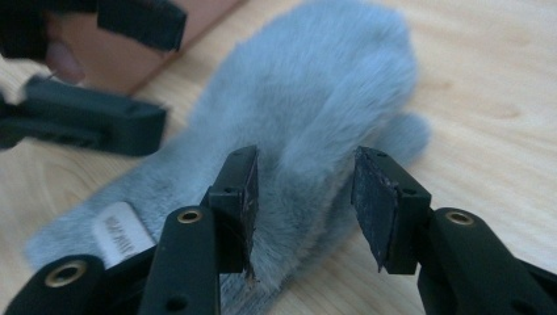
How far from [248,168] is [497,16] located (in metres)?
0.25

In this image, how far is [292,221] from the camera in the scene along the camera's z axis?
5.34 inches

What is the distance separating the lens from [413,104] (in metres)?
0.19

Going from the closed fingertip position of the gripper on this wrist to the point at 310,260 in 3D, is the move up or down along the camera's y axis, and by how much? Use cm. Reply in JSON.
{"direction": "down", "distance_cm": 4.8}

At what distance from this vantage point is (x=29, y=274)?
0.578ft

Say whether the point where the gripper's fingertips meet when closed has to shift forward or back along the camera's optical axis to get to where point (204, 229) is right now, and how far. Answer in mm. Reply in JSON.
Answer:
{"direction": "back", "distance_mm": 48}

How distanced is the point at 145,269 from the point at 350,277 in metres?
0.11

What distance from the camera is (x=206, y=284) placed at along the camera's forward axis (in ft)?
0.16

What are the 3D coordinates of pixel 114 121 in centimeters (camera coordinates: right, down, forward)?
(-5.1, -1.1, 8.8)

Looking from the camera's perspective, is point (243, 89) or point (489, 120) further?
point (489, 120)

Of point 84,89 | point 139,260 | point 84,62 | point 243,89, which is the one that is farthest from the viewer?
point 84,62

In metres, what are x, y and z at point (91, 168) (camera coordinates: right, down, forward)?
(-0.139, 0.009, 0.211)

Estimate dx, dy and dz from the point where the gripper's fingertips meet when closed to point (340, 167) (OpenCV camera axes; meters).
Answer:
(0.018, -0.002, 0.009)

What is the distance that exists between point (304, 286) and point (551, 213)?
13.3 cm

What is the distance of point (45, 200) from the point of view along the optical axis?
203 millimetres

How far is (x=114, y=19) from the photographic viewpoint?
0.14m

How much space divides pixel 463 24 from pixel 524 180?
135 millimetres

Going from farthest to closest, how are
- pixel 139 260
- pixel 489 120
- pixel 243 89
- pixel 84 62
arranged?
pixel 84 62
pixel 489 120
pixel 243 89
pixel 139 260

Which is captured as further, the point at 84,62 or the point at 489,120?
the point at 84,62

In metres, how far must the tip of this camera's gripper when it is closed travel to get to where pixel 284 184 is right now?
0.03

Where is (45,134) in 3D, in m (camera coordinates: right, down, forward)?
(-0.074, -0.007, 0.091)

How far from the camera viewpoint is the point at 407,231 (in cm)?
7.3

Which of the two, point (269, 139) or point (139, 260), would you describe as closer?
point (139, 260)

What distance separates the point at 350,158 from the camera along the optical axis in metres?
0.12

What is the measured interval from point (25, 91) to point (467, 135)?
21.1cm

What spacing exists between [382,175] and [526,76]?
183mm

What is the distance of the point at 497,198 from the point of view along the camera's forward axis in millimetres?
154
